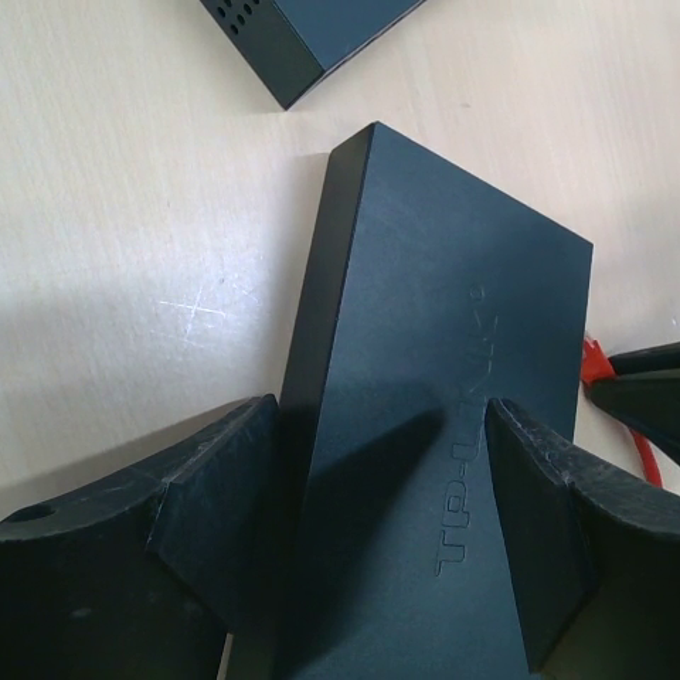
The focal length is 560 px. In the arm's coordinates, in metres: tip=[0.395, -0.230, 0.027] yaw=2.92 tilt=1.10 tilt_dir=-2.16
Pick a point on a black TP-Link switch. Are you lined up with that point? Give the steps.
Black TP-Link switch: pixel (293, 41)
Spot straight below the gripper: (378, 408)
Offset right in the image: about -0.027 m
Offset up in the image: about 0.092 m
Image right, in the arm's axes = (cos(yaw), sin(yaw)) = (cos(2.92), sin(2.92)) = (-0.976, 0.220)
Image up, in the arm's axes = (-sin(yaw), cos(yaw)) = (-0.220, -0.976)
Move = offset right * image right + offset up * image up = -0.027 * (-0.976, 0.220) + 0.092 * (-0.220, -0.976) = (0.006, -0.096) m
New position = tip + move = (0.395, -0.230) + (0.006, -0.096) = (0.401, -0.326) m
Length of the move = sqrt(0.006^2 + (-0.096)^2) = 0.096 m
Lined up (within 0.02 m)? 0.096 >= 0.02, so no
